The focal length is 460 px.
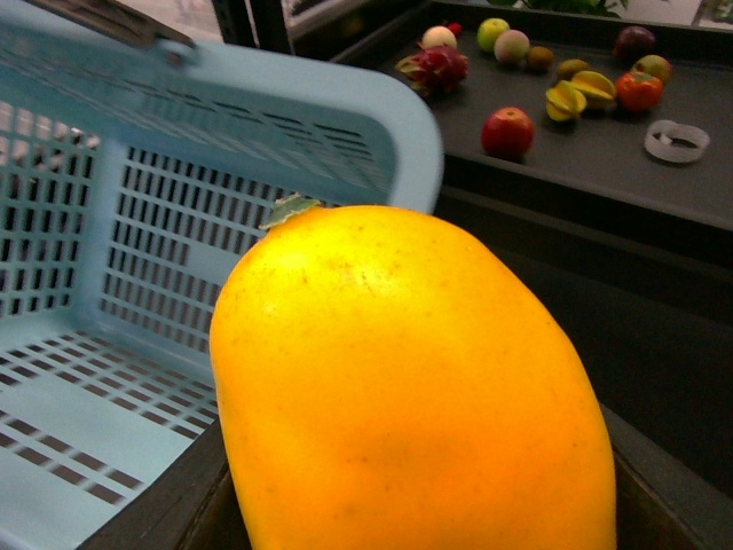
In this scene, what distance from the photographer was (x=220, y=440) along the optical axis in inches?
2.86

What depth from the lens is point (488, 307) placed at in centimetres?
6.6

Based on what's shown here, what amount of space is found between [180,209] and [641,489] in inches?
17.02

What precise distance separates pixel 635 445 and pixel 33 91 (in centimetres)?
45.4

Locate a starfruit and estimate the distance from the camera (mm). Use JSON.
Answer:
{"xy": [578, 94], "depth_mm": 942}

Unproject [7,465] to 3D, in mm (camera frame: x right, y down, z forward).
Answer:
(-211, 108, 265)

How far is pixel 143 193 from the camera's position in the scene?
0.44 m

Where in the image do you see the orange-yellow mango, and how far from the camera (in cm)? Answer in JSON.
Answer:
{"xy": [411, 391], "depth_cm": 6.0}

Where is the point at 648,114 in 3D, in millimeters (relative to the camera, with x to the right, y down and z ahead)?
(588, -348, 943)

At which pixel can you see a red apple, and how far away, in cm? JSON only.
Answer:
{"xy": [506, 133], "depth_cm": 85.3}

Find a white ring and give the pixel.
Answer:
(676,140)

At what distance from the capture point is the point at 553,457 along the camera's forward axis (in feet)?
0.20

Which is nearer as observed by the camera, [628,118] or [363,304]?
[363,304]

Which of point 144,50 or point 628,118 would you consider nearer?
point 144,50

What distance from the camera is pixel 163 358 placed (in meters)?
0.44

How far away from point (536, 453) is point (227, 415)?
45mm

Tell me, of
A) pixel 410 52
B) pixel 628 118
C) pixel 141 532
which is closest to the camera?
pixel 141 532

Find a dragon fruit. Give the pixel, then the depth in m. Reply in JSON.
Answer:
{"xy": [432, 68], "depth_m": 1.026}

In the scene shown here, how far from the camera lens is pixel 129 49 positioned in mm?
219

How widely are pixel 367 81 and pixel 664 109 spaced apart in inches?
39.86

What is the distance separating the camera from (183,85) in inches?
9.39

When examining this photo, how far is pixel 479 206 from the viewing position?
0.71 metres
